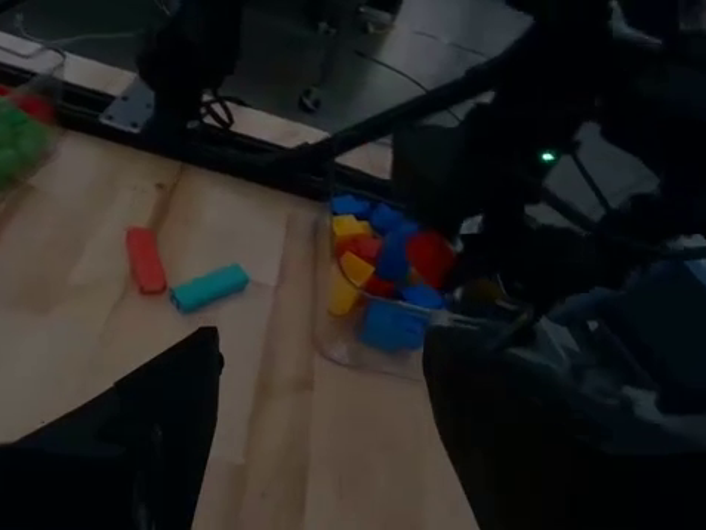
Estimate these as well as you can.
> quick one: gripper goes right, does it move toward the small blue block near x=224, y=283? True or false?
false
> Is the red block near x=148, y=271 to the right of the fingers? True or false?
false
